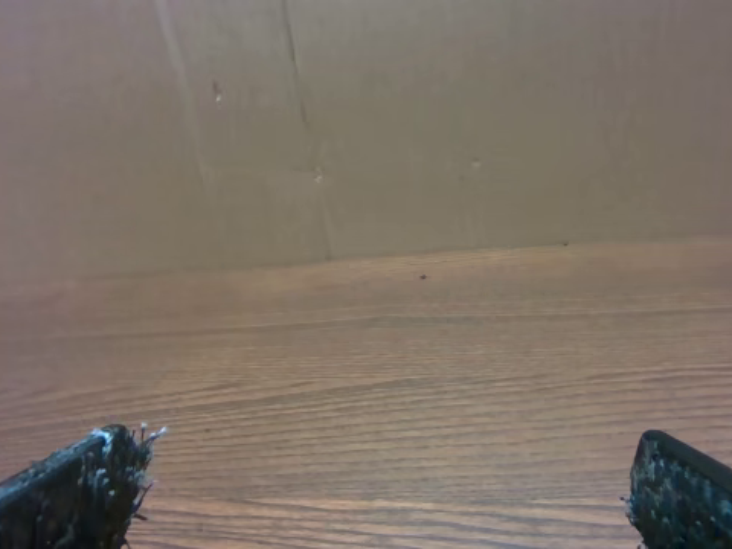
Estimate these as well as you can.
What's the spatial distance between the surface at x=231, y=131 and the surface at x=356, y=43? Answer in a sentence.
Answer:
A string stretched from the surface at x=231, y=131 to the surface at x=356, y=43 would measure 18.4 cm.
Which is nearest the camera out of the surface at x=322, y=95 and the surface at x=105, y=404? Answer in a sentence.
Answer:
In the comparison between the surface at x=322, y=95 and the surface at x=105, y=404, the closer to the camera is the surface at x=105, y=404.
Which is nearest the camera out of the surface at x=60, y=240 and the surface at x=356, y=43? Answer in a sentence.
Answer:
From the camera's viewpoint, the closer of the surface at x=60, y=240 and the surface at x=356, y=43 is the surface at x=356, y=43.
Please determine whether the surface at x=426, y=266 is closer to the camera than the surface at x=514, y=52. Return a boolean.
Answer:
False
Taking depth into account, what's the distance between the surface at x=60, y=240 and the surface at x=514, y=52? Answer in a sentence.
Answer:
The Euclidean distance from the surface at x=60, y=240 to the surface at x=514, y=52 measures 64.8 cm.
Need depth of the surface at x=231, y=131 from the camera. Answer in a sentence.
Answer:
In this image, the depth of the surface at x=231, y=131 is roughly 60.7 cm.
